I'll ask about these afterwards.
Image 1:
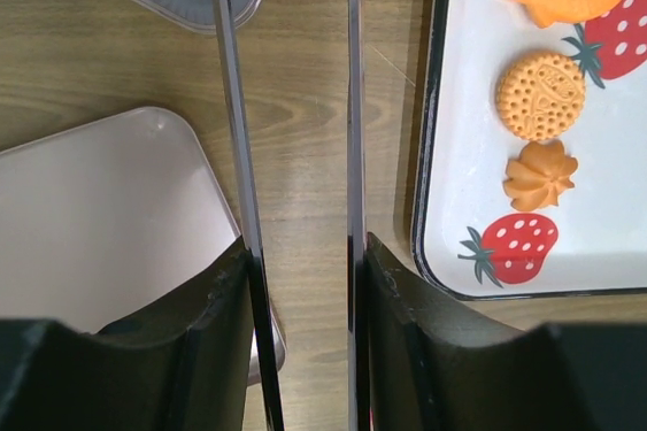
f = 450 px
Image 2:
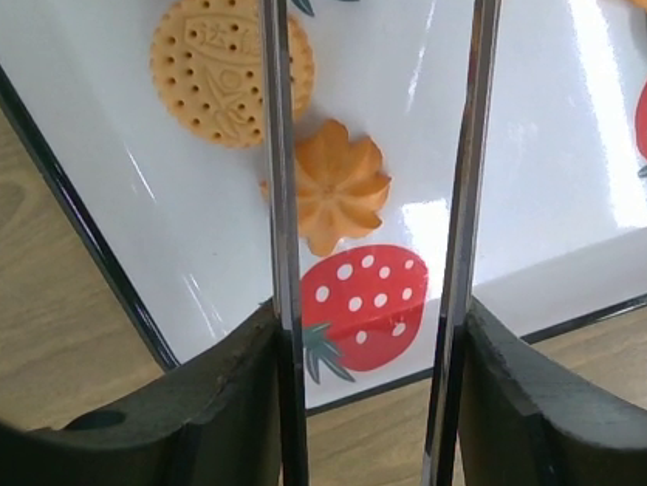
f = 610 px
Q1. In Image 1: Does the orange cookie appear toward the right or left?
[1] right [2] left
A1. 1

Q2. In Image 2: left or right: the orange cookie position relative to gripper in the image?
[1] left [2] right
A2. 1

